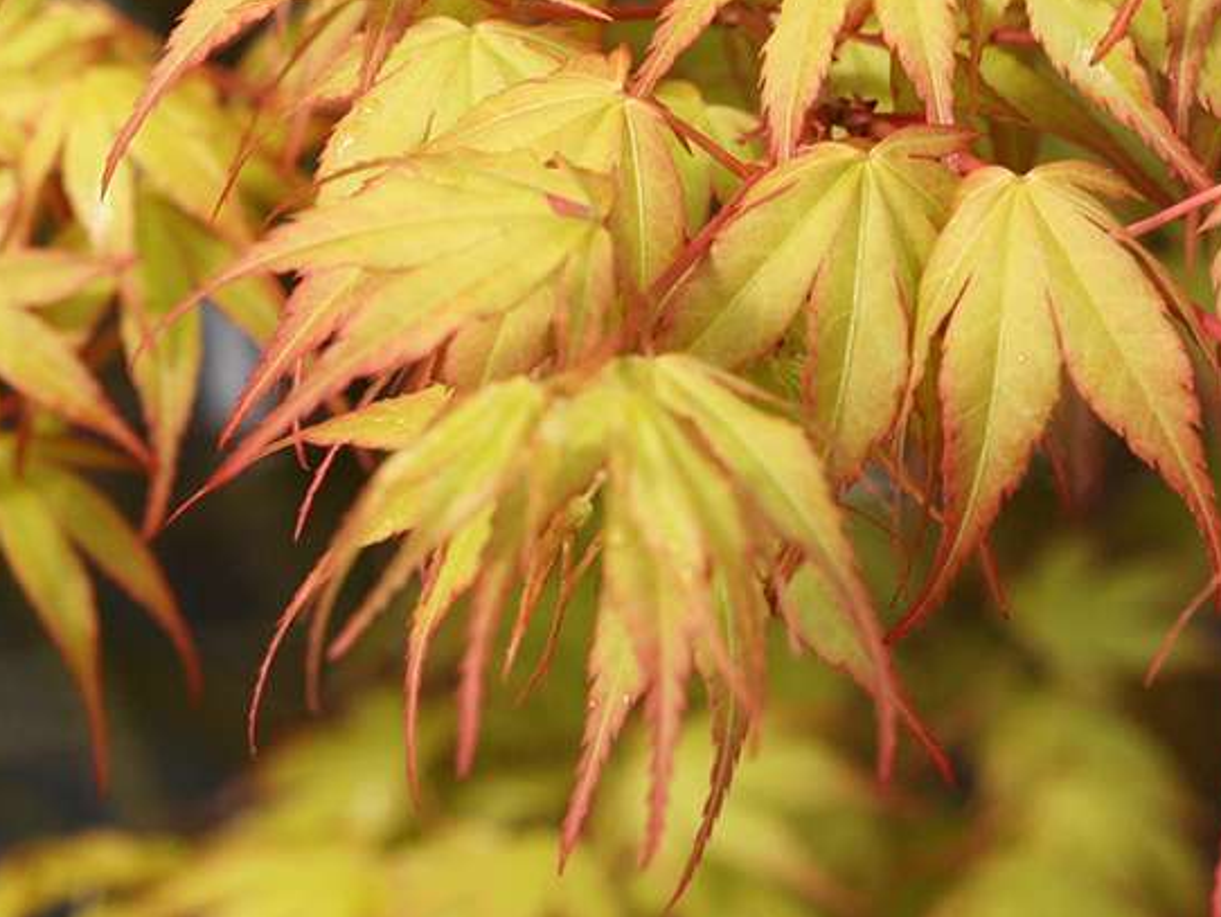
Input: Tell me how wide the maple leaf at <652, 548> is.
Output: 5 cm
